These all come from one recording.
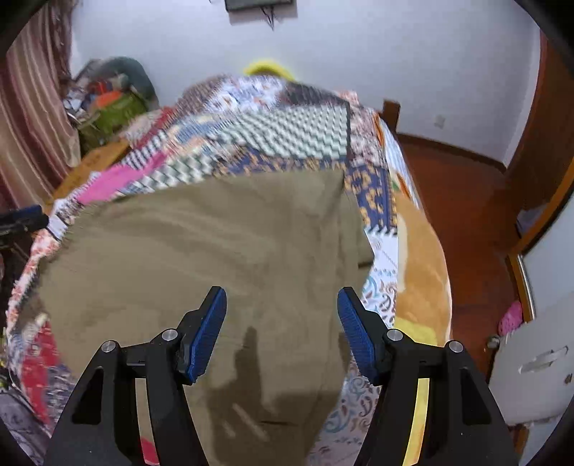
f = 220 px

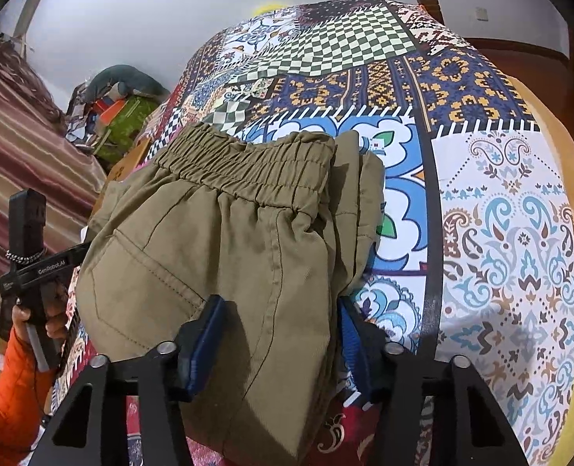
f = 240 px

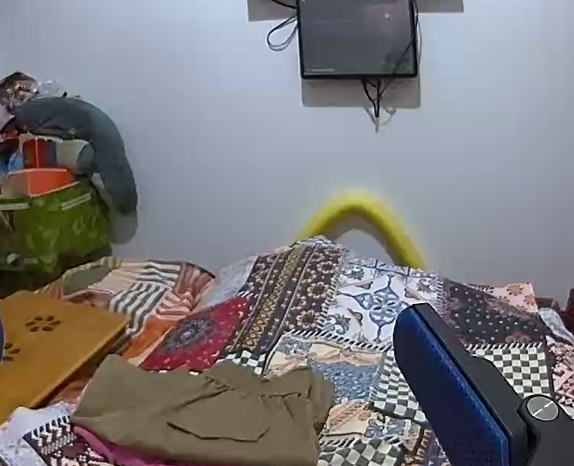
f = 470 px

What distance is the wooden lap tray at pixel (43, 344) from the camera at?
82.1 cm
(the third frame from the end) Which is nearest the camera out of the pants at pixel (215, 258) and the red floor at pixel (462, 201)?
The pants
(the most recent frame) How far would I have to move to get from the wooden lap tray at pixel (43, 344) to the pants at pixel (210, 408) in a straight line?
46.8 cm
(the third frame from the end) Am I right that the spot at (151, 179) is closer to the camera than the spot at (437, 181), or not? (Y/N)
Y
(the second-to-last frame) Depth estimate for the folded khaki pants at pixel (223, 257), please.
12.7 cm
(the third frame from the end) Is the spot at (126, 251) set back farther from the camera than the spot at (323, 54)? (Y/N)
N
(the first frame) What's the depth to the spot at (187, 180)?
32.4 cm
